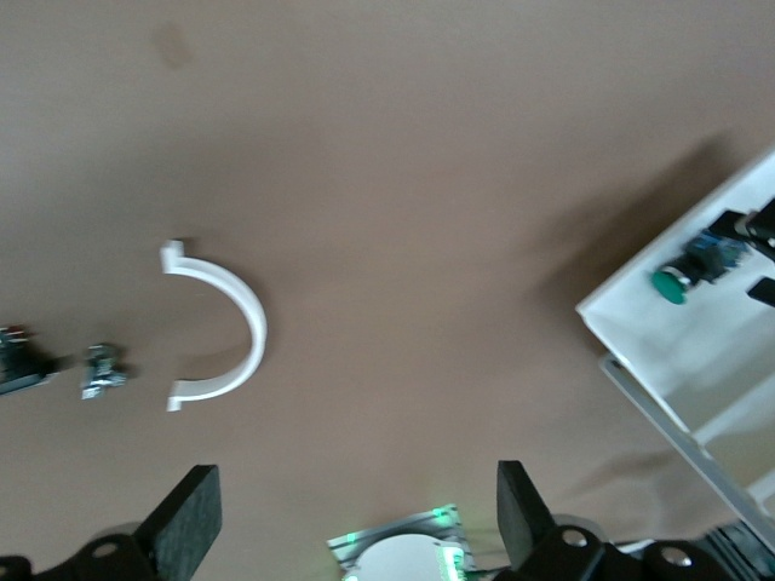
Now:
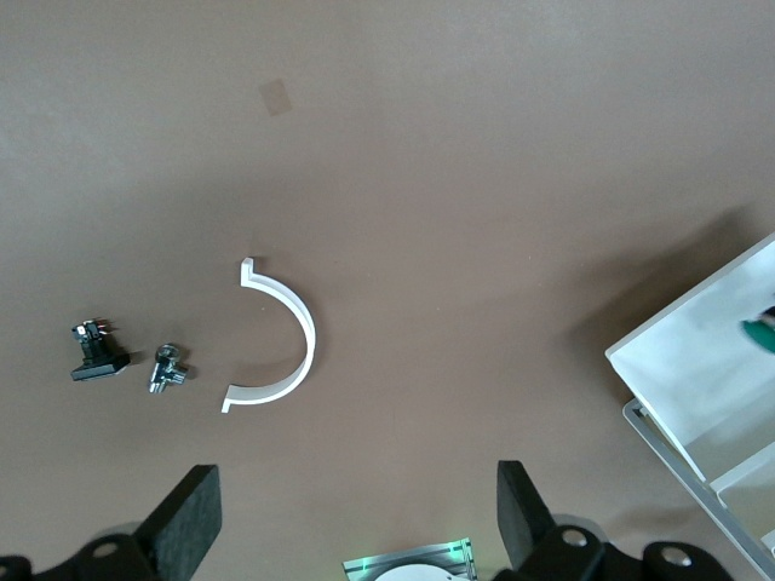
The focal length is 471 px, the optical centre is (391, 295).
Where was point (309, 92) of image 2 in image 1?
[212, 36]
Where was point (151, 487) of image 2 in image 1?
[110, 493]
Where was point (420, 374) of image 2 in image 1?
[384, 347]
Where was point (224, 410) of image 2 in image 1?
[174, 408]
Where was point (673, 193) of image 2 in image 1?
[644, 123]
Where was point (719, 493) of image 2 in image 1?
[703, 444]
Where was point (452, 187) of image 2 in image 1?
[395, 137]
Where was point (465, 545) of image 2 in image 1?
[451, 510]
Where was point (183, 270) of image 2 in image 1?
[99, 261]
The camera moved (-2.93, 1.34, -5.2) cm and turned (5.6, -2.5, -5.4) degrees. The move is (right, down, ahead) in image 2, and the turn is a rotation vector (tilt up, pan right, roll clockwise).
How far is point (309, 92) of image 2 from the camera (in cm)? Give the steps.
Same point in image 1: (212, 36)
Lens distortion: small
With the camera's turn undone = (212, 36) rotated by (-5.6, 2.5, 5.4) degrees = (264, 83)
Shift in x = 264 - 309 = -45 px
Pixels from centre = 264 - 391 = -127 px
Depth = (focal length * move right - pixels from centre * move ahead) / shift = (471 * (-2.93) - (-127) * (-5.2)) / (-45) = (-1380.03 - 660.4) / (-45) = -2040.43 / (-45) = 45.3 cm
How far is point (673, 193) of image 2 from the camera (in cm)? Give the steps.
Same point in image 1: (644, 123)
Lens distortion: small
With the camera's turn undone = (644, 123) rotated by (-5.6, 2.5, 5.4) degrees = (677, 195)
Shift in x = 677 - 673 = 4 px, too small to triangulate
Estimated depth ≈ 50.5 cm
